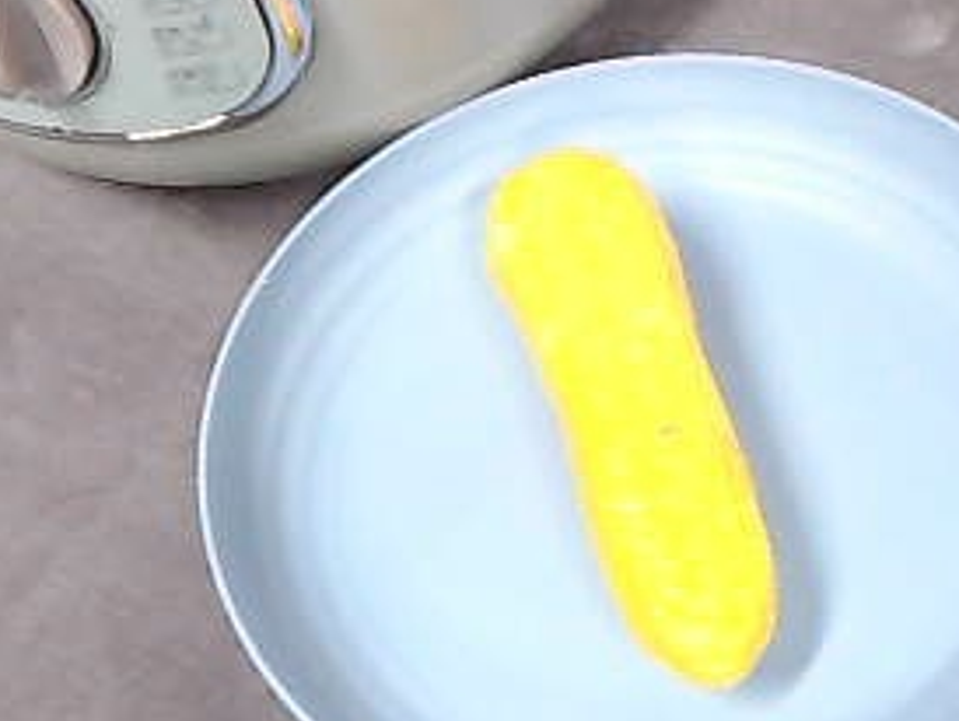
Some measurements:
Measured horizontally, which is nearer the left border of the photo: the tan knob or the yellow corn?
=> The tan knob.
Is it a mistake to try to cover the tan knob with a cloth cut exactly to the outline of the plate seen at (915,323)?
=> No.
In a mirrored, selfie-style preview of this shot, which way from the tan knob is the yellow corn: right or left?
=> Left.
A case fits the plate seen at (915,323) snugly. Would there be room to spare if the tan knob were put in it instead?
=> Yes.
